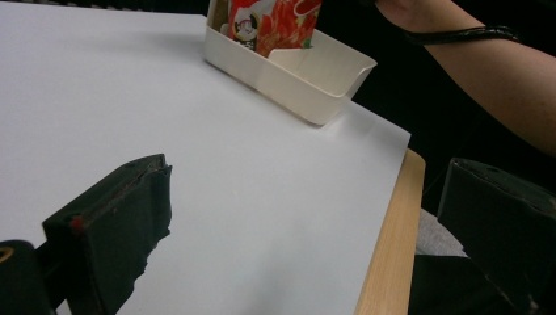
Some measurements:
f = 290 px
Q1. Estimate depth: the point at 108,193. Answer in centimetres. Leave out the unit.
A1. 6.5

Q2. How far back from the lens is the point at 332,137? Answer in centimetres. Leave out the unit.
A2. 38.7

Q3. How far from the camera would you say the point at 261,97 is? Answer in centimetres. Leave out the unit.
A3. 40.3

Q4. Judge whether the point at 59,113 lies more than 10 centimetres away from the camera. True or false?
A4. True

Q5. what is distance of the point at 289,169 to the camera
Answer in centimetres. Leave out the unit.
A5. 28.8

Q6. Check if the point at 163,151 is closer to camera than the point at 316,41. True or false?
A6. True

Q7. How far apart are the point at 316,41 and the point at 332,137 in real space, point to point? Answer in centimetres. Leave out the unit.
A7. 17.8

